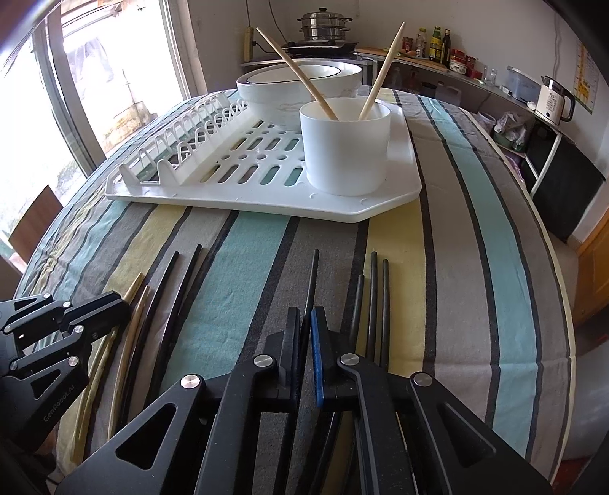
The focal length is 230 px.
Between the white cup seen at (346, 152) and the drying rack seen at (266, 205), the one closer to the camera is the white cup.
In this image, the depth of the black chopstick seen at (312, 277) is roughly 0.146 m.
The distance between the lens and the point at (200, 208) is 0.194 m.
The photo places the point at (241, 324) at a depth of 0.131 m.
